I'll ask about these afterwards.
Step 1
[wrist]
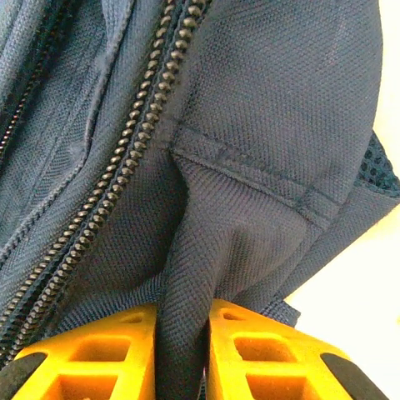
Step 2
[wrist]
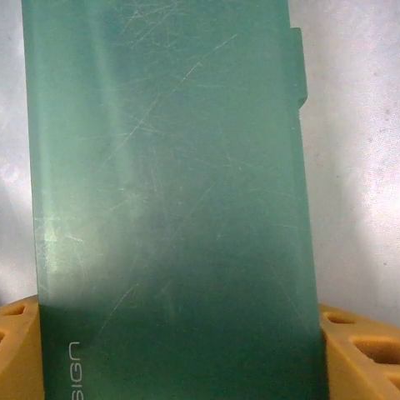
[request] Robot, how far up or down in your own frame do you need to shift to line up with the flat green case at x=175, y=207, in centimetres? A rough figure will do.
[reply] up by 3 cm
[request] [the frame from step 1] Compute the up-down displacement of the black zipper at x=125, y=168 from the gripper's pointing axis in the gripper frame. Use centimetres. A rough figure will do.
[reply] up by 4 cm
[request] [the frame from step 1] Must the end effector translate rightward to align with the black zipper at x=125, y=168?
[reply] no
